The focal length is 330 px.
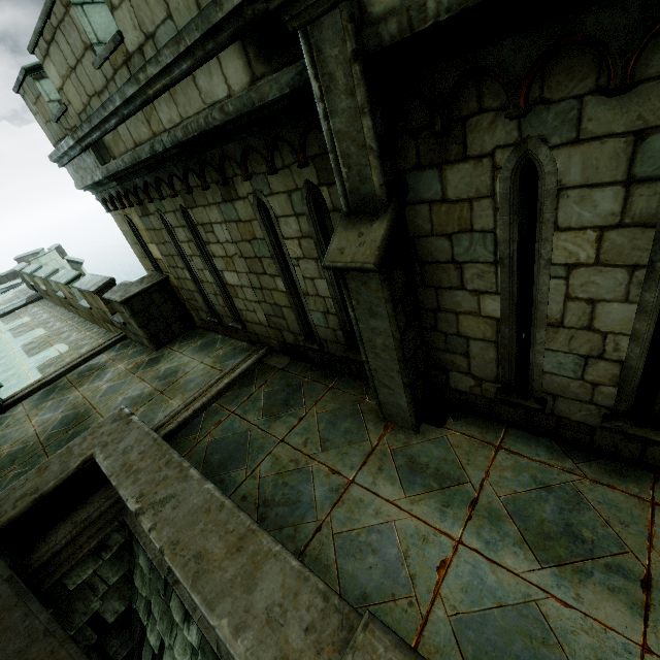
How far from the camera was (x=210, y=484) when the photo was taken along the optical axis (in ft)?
12.2

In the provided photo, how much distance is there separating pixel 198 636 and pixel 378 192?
482cm

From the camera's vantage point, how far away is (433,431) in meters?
4.25

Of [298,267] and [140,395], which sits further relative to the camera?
[140,395]

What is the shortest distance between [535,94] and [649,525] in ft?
11.9

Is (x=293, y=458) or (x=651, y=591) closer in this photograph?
(x=651, y=591)

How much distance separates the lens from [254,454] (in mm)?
4770

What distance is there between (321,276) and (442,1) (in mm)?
2990

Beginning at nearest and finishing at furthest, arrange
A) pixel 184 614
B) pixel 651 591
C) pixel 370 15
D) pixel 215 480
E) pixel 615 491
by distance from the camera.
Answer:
pixel 370 15
pixel 651 591
pixel 615 491
pixel 184 614
pixel 215 480

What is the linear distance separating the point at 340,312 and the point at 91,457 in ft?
13.6

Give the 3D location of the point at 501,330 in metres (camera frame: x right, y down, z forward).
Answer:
(1.73, 0.01, 3.33)

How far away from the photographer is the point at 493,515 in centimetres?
327

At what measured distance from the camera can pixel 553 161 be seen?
7.63 ft

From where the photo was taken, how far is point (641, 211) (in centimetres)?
220

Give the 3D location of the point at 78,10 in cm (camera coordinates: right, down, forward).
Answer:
(-328, -416, 430)

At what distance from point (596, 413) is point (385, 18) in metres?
3.82

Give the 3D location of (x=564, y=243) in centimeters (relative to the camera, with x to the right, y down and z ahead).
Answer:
(183, -67, 258)

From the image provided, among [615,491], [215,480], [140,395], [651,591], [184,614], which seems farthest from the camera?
[140,395]

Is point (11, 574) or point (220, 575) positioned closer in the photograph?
point (220, 575)

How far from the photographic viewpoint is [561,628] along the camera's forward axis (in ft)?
8.22

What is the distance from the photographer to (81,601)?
4367mm

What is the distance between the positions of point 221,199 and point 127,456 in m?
3.89

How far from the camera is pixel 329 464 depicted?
4273 millimetres
